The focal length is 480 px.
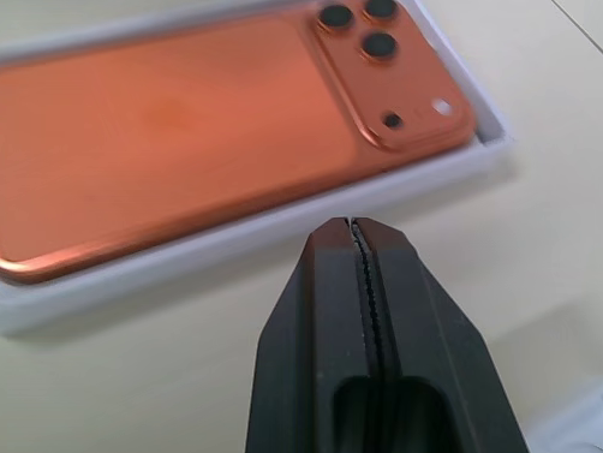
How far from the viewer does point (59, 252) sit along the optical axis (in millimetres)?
135

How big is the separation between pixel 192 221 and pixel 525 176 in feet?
0.418

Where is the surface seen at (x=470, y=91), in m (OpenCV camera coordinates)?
(0.070, -0.056, 0.193)

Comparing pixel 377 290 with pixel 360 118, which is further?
pixel 360 118

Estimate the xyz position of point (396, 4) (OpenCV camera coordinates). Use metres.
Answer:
(0.040, -0.093, 0.192)

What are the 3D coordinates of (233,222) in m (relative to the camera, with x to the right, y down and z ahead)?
(-0.022, -0.001, 0.152)

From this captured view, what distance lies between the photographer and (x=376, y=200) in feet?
0.548

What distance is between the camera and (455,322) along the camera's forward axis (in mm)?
67

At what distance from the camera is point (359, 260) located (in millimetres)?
77

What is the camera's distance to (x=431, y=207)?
0.172 meters

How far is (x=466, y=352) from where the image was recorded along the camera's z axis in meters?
0.063

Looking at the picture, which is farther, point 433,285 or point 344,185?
point 344,185

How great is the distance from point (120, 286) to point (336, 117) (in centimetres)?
9.2

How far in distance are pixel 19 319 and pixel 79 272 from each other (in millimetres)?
22

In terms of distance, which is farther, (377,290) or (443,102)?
(443,102)

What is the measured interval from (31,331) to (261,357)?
0.359 ft

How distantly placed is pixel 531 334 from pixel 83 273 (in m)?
0.142

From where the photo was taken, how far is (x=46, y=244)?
0.136m

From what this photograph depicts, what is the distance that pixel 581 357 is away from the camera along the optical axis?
5.99 inches

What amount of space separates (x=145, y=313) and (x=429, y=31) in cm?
16.5

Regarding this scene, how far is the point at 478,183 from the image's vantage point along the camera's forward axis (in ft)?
0.585
